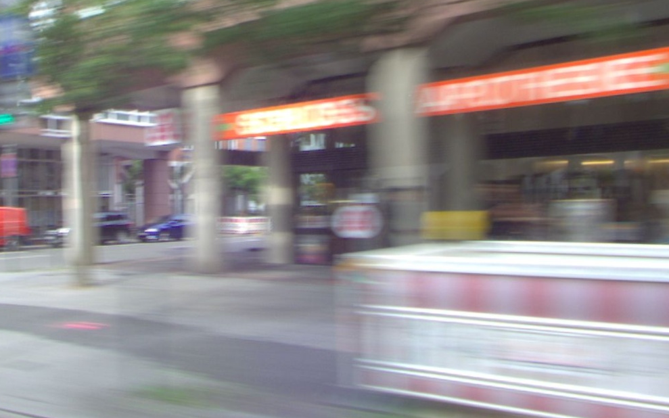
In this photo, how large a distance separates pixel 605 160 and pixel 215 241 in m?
8.41

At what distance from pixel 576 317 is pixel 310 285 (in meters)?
8.75

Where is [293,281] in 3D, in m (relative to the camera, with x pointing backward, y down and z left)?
(-13.52, 1.42, 0.83)

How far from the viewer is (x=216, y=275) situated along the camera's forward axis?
14735 mm

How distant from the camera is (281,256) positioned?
1720 centimetres

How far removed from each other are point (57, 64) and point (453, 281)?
9.51 metres

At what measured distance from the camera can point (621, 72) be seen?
10585mm

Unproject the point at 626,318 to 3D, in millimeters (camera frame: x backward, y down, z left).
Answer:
(-4314, 622, -1688)

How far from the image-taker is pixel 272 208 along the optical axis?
1732cm

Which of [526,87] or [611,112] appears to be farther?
[611,112]

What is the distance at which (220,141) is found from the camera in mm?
15042

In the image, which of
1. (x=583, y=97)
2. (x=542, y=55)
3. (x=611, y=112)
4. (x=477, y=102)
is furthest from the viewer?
(x=611, y=112)

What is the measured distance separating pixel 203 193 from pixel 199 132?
1349mm

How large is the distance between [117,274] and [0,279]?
2.67m

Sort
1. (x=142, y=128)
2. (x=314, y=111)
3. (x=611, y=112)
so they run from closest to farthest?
(x=314, y=111) < (x=611, y=112) < (x=142, y=128)

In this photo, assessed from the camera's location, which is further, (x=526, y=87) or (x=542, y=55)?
(x=542, y=55)

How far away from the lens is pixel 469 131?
14.6 metres

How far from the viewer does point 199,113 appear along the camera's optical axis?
15054mm

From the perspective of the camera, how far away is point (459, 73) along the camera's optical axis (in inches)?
578

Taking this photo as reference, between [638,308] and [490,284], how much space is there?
83cm

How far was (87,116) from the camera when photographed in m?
14.7

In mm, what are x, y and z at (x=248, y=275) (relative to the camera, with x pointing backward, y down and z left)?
(-14678, 1430, 1917)

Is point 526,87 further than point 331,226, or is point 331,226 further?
point 331,226
